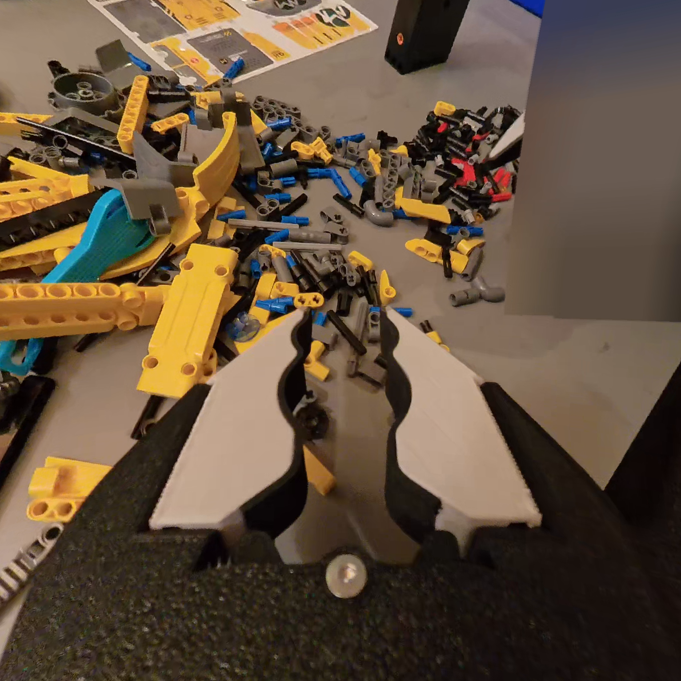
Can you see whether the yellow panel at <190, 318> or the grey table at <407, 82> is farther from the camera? The grey table.
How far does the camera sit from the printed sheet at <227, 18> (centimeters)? About 29.6 cm.
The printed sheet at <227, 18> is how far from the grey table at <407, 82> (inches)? About 6.0 in.
